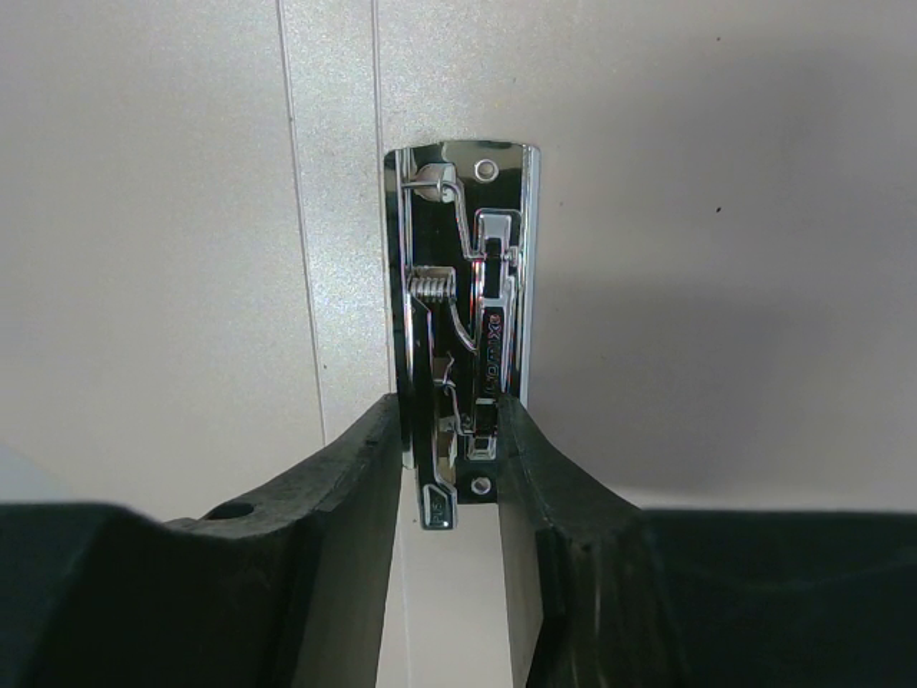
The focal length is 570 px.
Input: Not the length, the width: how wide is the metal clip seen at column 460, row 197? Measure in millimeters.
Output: It's about 32 mm across.
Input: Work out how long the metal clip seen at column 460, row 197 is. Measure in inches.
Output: Approximately 3.6 in.
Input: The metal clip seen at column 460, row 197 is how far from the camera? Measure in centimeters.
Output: Its depth is about 12.6 cm.
